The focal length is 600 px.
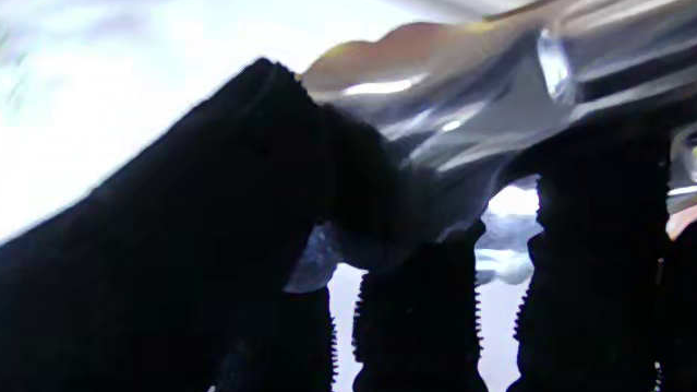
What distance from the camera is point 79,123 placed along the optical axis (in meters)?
0.628

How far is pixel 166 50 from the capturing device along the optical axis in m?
0.621

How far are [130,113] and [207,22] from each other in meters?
0.119

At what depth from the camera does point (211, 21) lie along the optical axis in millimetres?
614

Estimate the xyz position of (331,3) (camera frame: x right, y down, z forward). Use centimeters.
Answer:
(-1.5, -17.9, 58.2)

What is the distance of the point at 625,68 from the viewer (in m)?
0.084

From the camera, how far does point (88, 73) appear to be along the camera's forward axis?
2.085ft

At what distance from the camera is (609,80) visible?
0.085 m

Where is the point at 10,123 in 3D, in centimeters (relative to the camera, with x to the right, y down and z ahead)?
(-34.8, -7.2, 64.4)

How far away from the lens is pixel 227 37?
0.607 metres

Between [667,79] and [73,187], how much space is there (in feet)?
2.041

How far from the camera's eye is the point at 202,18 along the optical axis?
61.7 cm

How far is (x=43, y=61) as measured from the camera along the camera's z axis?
64.9cm

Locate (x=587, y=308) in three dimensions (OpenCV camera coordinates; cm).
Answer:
(3.7, 1.8, 9.0)
